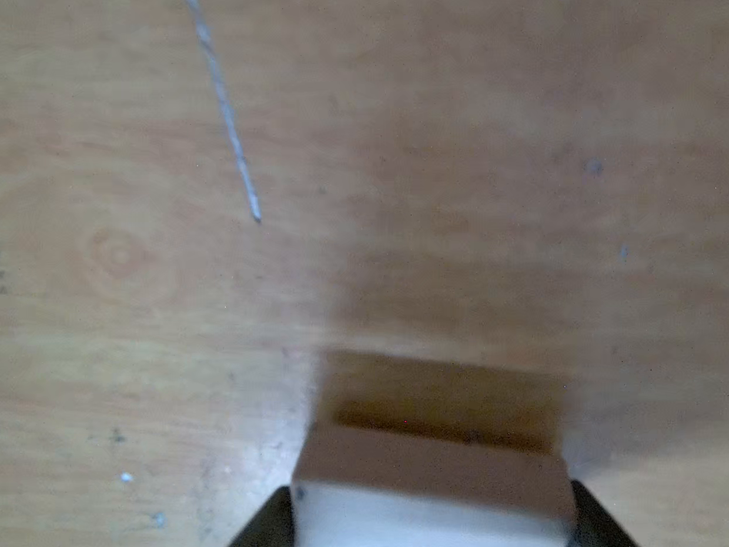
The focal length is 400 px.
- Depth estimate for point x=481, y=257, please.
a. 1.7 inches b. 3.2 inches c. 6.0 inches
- b
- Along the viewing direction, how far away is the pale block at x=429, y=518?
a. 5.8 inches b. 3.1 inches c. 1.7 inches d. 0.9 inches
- b
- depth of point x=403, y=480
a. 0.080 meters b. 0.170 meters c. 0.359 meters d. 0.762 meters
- a
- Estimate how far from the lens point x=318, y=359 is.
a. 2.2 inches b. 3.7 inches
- b
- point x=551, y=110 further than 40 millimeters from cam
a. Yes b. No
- a
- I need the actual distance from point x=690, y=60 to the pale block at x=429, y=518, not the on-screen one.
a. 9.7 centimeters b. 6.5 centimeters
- a
